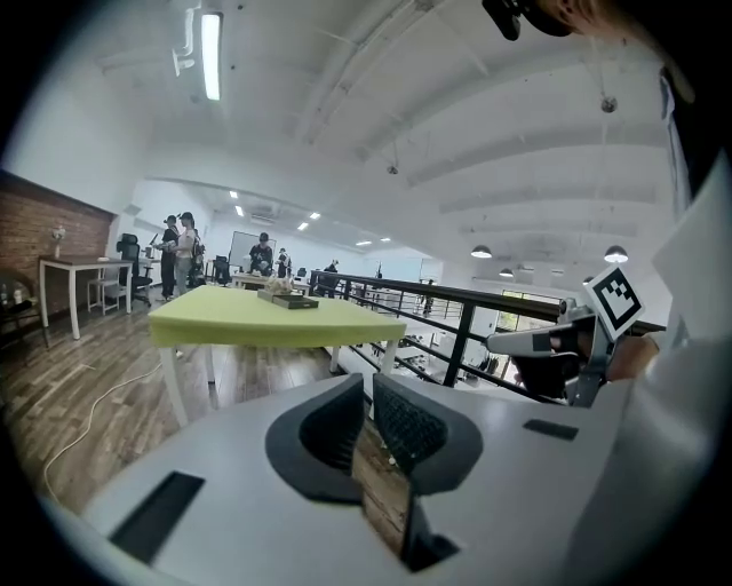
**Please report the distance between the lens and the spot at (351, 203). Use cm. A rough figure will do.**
About 331 cm.

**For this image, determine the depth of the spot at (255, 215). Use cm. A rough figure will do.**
About 514 cm.

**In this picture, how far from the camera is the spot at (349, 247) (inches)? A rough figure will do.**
About 257 in.

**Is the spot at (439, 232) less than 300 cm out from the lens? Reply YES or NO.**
NO.

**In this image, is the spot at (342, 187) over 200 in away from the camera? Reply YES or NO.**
NO.

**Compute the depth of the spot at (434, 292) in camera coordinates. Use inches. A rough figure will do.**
About 41 in.

